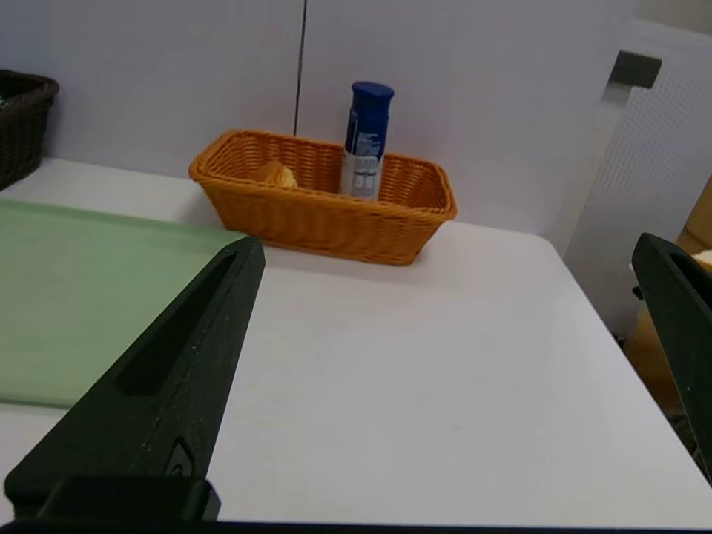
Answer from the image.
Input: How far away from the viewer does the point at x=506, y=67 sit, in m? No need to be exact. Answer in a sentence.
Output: The point at x=506, y=67 lies at roughly 0.62 meters from the camera.
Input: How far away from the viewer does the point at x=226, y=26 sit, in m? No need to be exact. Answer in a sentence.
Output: The point at x=226, y=26 lies at roughly 0.61 meters from the camera.
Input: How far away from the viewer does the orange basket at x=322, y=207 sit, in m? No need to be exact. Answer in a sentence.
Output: The orange basket at x=322, y=207 lies at roughly 0.52 meters from the camera.
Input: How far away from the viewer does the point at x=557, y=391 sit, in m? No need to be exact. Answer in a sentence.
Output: The point at x=557, y=391 lies at roughly 0.41 meters from the camera.
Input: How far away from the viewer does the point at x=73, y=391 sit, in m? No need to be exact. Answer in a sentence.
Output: The point at x=73, y=391 lies at roughly 0.34 meters from the camera.
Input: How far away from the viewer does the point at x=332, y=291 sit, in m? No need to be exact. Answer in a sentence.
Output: The point at x=332, y=291 lies at roughly 0.51 meters from the camera.
